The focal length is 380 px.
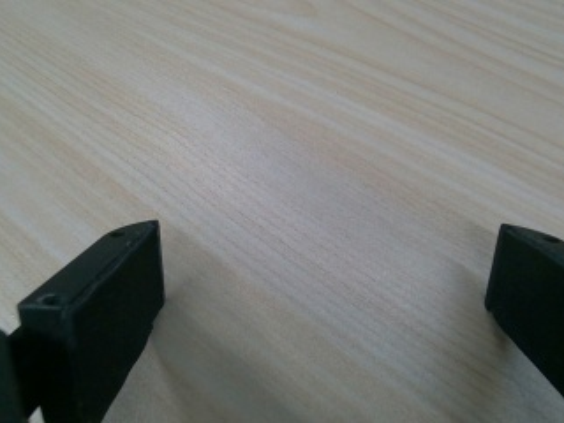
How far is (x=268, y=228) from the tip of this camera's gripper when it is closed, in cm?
1.4

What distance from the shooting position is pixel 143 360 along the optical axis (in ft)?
0.32

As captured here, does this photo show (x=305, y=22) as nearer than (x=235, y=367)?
No

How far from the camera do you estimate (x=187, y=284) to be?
10.5 cm

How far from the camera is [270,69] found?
142 mm

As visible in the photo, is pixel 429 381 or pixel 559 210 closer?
pixel 429 381

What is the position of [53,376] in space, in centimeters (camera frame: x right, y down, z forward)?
(-3.0, 2.2, 5.1)

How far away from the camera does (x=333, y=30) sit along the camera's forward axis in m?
0.15

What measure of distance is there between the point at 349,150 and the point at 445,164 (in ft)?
0.10

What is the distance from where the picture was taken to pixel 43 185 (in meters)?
0.12

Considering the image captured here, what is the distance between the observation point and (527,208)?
0.11 m

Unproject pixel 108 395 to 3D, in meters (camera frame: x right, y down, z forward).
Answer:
(-0.029, 0.030, 0.063)

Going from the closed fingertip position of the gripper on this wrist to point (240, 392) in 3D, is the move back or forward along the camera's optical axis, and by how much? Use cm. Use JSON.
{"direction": "back", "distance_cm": 2.0}

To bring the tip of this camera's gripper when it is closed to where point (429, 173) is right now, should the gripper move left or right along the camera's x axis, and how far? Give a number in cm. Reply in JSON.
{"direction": "right", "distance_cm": 3.6}

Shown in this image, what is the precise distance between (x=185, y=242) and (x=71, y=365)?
61mm

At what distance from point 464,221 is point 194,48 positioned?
0.12m

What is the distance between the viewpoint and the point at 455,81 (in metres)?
0.14

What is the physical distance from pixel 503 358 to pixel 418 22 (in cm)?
12.8

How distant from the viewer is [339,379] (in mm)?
93

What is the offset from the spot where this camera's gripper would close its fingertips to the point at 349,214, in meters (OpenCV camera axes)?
(0.010, -0.006, 0.002)

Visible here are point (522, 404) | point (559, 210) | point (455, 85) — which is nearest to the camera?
point (522, 404)

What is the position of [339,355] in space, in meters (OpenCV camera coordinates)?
(0.014, 0.036, 0.096)

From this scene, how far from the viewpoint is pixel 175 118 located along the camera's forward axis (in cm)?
13.2

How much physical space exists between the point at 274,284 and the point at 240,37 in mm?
101

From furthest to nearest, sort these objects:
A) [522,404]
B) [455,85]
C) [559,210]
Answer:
[455,85], [559,210], [522,404]

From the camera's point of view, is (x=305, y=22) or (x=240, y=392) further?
(x=305, y=22)
